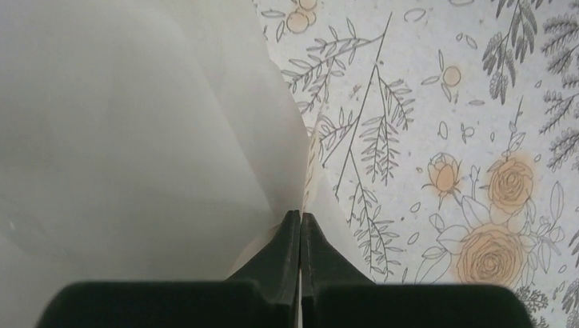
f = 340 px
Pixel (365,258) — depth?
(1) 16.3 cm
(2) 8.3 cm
(1)
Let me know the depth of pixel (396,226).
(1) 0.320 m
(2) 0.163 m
(2)
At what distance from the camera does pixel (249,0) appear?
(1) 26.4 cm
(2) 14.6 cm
(2)
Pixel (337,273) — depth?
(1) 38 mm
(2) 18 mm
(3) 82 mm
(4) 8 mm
(3)
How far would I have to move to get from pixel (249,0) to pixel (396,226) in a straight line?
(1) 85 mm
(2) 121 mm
(2)
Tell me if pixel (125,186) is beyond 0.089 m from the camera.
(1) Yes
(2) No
(1)
